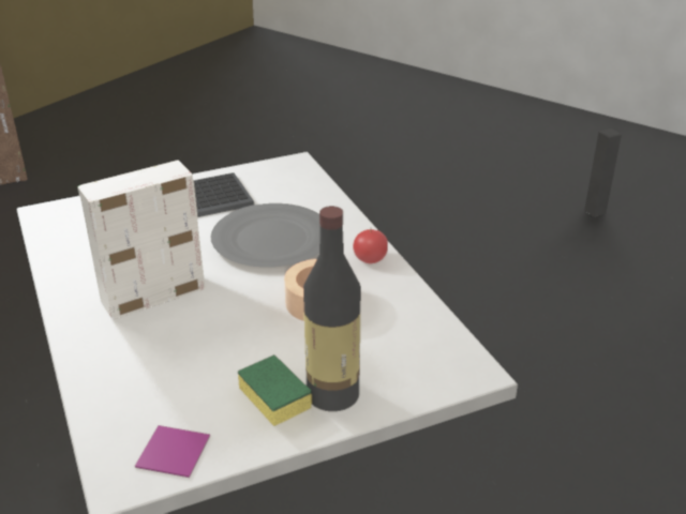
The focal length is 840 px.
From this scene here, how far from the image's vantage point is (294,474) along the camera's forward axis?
6.845 ft

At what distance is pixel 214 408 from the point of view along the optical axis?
46.55 inches

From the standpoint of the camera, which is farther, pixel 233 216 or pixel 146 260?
pixel 233 216

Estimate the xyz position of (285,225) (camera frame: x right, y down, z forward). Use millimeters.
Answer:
(-108, -59, 1586)

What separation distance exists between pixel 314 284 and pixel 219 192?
644 mm

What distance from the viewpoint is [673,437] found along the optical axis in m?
2.192

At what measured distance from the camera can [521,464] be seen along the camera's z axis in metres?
2.116

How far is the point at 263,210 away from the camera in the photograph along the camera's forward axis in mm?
1618

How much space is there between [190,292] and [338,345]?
15.36 inches

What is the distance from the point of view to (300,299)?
1.326 metres

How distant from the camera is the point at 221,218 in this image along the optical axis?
62.44 inches

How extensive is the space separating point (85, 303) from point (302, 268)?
0.362 m

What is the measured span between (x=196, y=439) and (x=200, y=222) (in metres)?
0.573

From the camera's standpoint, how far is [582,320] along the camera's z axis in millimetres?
2604

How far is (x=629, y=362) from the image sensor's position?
2440mm

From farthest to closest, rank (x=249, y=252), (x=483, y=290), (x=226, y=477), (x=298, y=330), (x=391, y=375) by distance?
1. (x=483, y=290)
2. (x=249, y=252)
3. (x=298, y=330)
4. (x=391, y=375)
5. (x=226, y=477)

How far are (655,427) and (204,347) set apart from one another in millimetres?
1424

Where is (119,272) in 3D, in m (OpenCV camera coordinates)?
(-0.348, 0.024, 1.314)

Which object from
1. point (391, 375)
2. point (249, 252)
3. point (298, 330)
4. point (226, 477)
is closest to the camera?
point (226, 477)

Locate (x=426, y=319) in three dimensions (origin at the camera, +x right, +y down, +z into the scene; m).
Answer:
(0.133, 0.100, 1.352)

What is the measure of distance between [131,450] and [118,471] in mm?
38

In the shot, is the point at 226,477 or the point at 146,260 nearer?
the point at 226,477

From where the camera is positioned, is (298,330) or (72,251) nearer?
(298,330)
